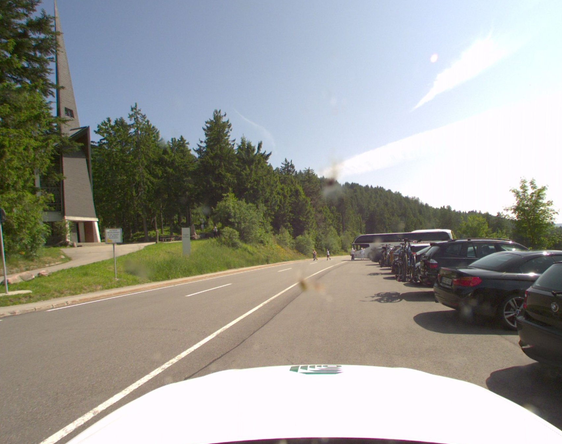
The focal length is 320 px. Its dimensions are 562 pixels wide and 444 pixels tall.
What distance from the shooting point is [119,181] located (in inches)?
2199

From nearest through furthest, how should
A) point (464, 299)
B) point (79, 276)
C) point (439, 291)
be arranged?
point (464, 299) < point (439, 291) < point (79, 276)

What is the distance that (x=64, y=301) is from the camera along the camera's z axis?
466 inches

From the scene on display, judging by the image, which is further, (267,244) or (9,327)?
(267,244)

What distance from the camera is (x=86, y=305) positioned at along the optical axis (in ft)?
36.6

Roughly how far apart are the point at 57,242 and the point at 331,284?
33302 millimetres

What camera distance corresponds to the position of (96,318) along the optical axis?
815 centimetres

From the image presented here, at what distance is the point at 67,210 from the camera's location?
3630cm

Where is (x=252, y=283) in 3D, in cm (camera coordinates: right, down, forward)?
(-128, 284, 1477)

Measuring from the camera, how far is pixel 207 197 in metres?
55.8

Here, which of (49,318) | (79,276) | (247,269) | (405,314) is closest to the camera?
(405,314)

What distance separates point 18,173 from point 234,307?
61.8 ft

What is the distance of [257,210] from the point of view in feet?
144

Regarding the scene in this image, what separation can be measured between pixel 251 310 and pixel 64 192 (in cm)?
3647

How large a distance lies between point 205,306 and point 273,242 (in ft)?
143

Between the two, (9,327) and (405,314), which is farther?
(9,327)

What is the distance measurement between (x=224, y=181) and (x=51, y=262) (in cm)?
3243

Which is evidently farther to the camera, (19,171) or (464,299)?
(19,171)

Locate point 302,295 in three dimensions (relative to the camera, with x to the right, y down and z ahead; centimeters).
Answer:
(73, 234, 1007)

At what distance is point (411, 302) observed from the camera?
309 inches

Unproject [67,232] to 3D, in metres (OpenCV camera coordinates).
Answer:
(-21.70, 1.20, 34.92)

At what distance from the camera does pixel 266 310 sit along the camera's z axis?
305 inches

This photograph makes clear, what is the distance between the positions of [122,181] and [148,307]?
172ft
